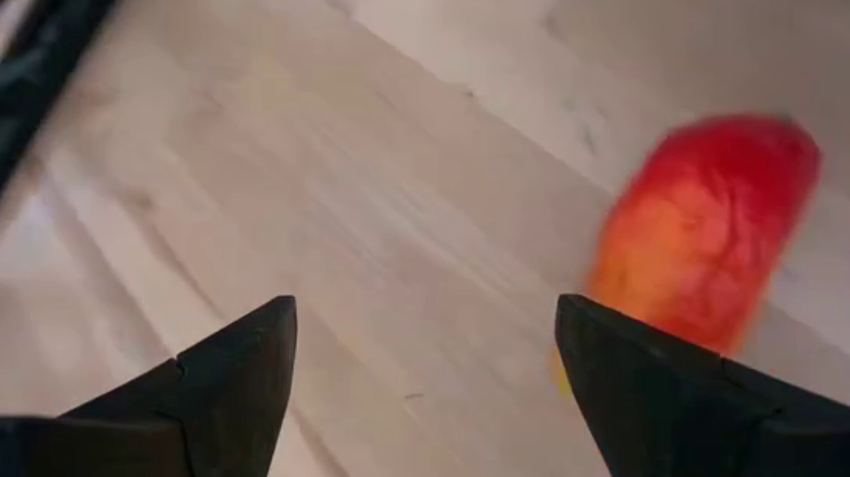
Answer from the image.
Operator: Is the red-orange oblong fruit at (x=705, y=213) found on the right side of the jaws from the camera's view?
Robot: Yes
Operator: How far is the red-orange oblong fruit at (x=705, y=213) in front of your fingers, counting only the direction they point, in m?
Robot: I'd say 0.055 meters.
